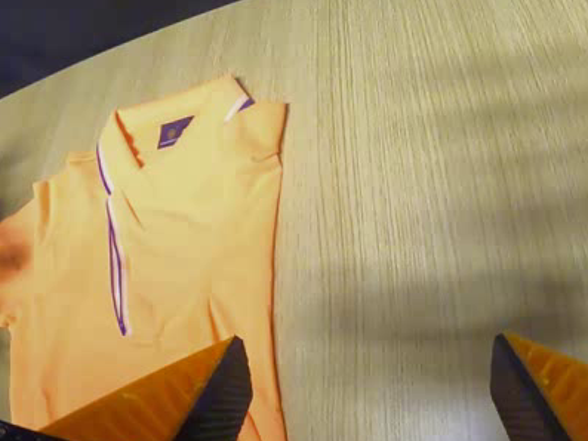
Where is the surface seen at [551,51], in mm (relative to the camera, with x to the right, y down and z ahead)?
(192, -140, 296)

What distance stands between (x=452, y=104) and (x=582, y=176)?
11.2 cm

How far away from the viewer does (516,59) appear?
1.009 feet

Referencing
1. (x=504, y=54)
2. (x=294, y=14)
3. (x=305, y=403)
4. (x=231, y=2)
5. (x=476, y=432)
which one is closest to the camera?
(x=476, y=432)

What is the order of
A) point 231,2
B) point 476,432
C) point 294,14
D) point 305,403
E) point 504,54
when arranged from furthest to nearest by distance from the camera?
point 231,2
point 294,14
point 504,54
point 305,403
point 476,432

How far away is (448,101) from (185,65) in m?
0.288

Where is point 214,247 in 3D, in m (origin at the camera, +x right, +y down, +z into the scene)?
(-0.059, 0.024, 0.347)

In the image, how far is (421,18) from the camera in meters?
0.363

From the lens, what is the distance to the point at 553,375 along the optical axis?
0.365ft

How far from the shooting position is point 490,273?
259mm

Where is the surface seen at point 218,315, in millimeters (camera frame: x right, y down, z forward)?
(-53, 76, 322)

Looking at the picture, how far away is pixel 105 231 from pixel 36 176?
0.191 metres

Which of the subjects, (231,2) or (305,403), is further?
(231,2)

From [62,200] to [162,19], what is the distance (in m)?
0.264

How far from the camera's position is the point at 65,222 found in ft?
1.442

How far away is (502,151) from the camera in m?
0.285

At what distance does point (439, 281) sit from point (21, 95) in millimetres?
685

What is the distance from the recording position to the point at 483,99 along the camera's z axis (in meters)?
0.307

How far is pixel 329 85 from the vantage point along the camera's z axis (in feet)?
1.227

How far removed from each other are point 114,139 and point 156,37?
177 mm

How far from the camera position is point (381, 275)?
0.289m

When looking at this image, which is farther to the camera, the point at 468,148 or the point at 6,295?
the point at 6,295
